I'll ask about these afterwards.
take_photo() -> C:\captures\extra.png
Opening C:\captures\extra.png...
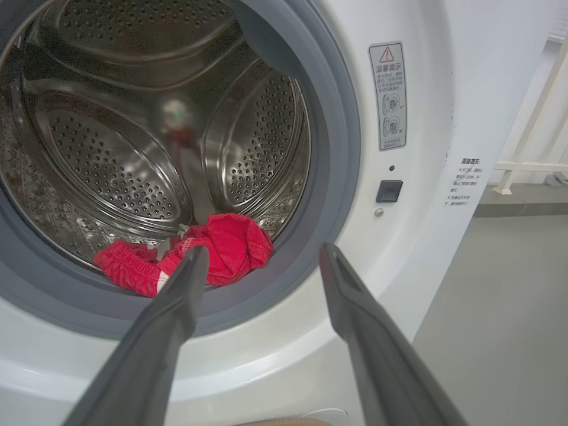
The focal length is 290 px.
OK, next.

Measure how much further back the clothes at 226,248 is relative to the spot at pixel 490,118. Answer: Something like 9.4 cm.
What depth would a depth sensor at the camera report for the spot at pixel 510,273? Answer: 108.0 cm from the camera.
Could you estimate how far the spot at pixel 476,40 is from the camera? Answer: Roughly 20.6 cm.
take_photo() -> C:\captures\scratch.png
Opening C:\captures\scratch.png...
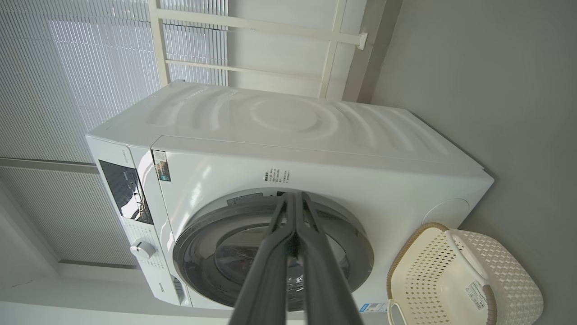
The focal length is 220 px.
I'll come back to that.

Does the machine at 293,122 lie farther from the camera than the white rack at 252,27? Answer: nope
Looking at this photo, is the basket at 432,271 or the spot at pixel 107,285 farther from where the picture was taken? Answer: The spot at pixel 107,285 is farther.
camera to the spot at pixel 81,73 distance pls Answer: Estimated at 125.0 cm.
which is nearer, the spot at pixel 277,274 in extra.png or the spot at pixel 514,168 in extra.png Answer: It looks like the spot at pixel 277,274 in extra.png is nearer.
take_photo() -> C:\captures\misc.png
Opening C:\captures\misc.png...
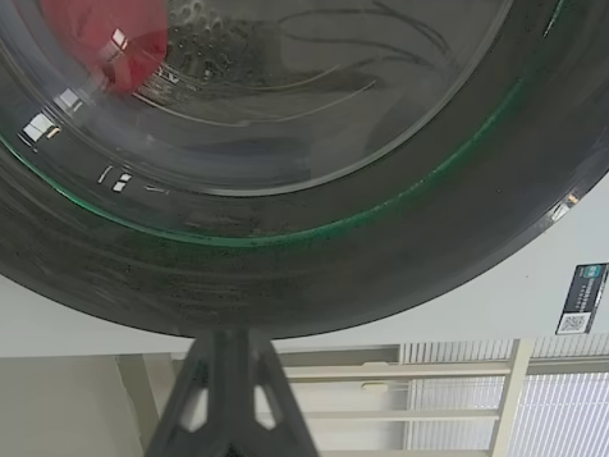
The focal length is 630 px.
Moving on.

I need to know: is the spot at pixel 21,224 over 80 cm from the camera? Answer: nope
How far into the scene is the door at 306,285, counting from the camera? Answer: Depth: 40.7 cm.
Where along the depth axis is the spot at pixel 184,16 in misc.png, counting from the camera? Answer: About 41.7 cm.
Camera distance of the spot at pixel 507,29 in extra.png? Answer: Approximately 20.5 cm.
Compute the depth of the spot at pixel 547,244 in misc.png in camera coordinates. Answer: Roughly 42.1 cm from the viewpoint.
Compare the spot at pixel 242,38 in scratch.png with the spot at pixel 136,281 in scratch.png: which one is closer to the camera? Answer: The spot at pixel 242,38 in scratch.png is the nearer one.
